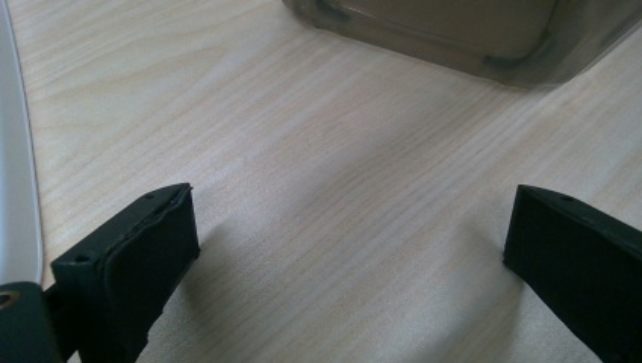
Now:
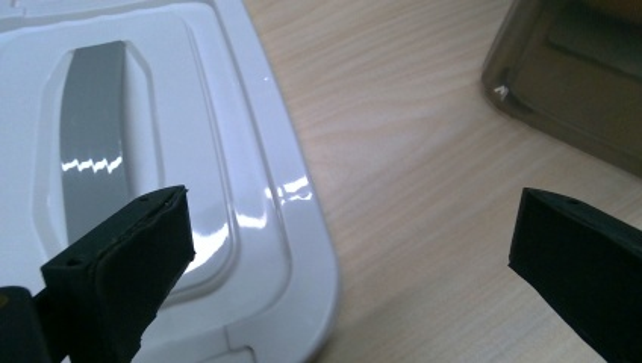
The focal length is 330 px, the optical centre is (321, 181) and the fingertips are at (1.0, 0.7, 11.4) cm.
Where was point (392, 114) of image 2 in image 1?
[165, 50]
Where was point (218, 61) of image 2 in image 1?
out of view
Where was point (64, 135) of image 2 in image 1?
out of view
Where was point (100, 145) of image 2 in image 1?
out of view
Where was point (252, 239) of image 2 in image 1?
out of view
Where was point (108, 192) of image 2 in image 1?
out of view
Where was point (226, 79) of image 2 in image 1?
out of view
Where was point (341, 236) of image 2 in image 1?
[59, 219]
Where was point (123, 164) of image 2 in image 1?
out of view
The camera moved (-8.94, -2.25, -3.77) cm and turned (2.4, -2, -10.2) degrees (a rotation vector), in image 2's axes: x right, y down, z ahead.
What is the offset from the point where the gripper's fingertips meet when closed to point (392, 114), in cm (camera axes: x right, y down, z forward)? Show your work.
In image 1: (165, 50)
Lens distortion: small
With the camera's turn undone = (165, 50) rotated by (-2.4, 2, 10.2) degrees = (205, 44)
Parallax in x = 205 − 392 = -187 px
Pixels from centre = 205 − 321 = -116 px
Depth = (focal length × move right − pixels from centre × move ahead) ÷ parallax = (330 × (-8.94) − (-116) × (-3.77)) ÷ (-187) = (-2950.2 − 437.32) ÷ (-187) = -3387.52 ÷ (-187) = 18.1 cm
Right of the camera = (x − centre x) × depth ÷ focal length = (392 − 321) × 18.1 ÷ 330 = 3.9 cm
Down from the camera = (y − centre y) × depth ÷ focal length = (114 − 181) × 18.1 ÷ 330 = -3.7 cm
Offset = (right, down, depth) − fingertips = (3.9, -3.7, 18.1) − (1.0, 0.7, 11.4) = (2.9, -4.4, 6.7) cm
Would the fingertips close on that exact spot? no
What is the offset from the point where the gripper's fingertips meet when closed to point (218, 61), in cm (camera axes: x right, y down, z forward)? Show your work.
In image 1: out of view, so can't triangulate
Depth ≈ 18.6 cm
Right of the camera = (x − centre x) × depth ÷ focal length = (218 − 321) × 18.6 ÷ 330 = -5.8 cm
Down from the camera = (y − centre y) × depth ÷ focal length = (61 − 181) × 18.6 ÷ 330 = -6.8 cm
Offset = (right, down, depth) − fingertips = (-5.8, -6.8, 18.6) − (1.0, 0.7, 11.4) = (-6.8, -7.5, 7.2) cm
Would the fingertips close on that exact spot? no
